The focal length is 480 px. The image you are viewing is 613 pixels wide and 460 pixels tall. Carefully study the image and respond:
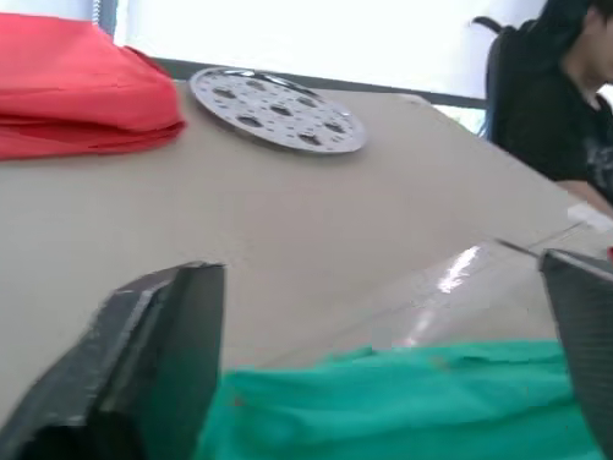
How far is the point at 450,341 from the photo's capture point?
1.113 feet

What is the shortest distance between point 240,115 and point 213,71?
0.361 ft

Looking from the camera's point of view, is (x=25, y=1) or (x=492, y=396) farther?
(x=25, y=1)

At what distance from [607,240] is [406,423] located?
1.702 ft

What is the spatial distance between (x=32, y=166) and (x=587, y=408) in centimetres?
42.0

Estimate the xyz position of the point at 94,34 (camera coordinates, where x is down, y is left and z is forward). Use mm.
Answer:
(-203, 220, 520)

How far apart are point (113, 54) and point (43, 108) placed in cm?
13.2

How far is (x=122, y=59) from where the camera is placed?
0.492m

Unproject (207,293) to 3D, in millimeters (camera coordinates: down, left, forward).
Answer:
(12, 18, 89)

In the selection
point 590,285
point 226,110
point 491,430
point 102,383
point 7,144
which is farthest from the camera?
point 226,110

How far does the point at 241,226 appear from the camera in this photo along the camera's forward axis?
0.403 m

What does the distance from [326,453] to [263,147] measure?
37.8cm

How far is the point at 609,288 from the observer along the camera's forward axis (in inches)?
2.92

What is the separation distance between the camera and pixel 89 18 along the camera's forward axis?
2.396 ft

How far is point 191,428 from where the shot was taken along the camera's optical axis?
0.077 metres

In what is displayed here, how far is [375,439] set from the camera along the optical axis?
0.727 feet

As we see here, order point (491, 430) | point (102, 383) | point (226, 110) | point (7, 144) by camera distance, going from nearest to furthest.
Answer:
point (102, 383), point (491, 430), point (7, 144), point (226, 110)

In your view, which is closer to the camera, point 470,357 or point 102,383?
point 102,383

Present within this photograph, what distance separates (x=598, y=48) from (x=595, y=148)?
20.1 cm

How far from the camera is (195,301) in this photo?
0.268 feet

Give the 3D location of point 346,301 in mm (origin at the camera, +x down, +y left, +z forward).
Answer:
(52, -30, 352)

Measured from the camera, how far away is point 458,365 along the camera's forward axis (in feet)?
0.866
